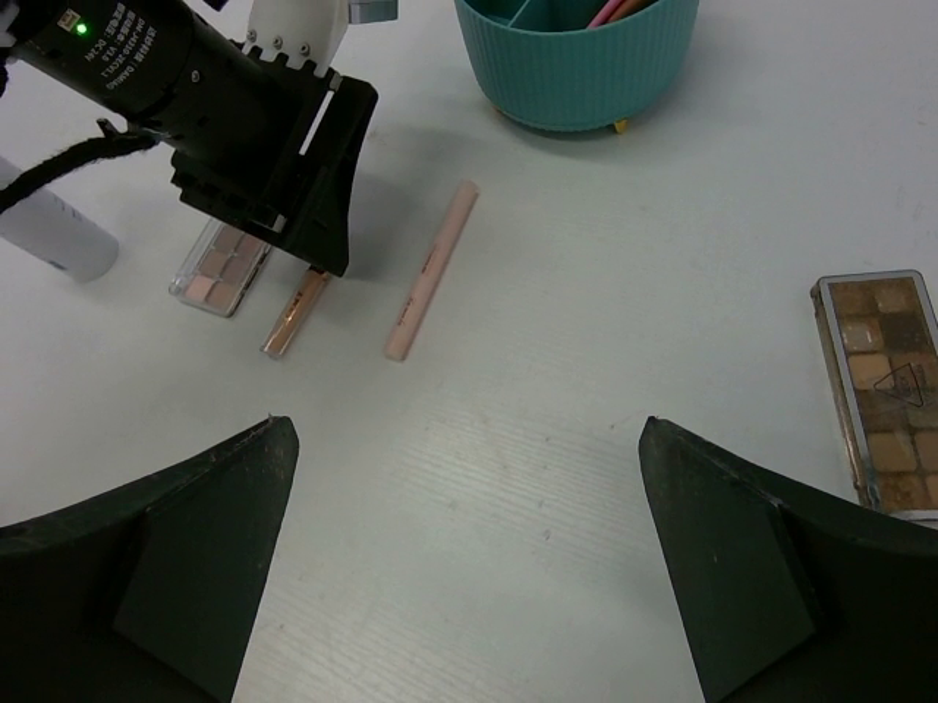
Looking at the gripper, you'd find the eyeshadow palette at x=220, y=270 off to the left in this shot.
In the image, the sideways direction away from the teal cup for the gripper is left.
The displacement taking the eyeshadow palette at x=220, y=270 to the pink stick at x=425, y=286, expressed in the camera's left/right, up/down and forward/back, is 14.7 cm to the right, 1.6 cm down and 4.2 cm back.
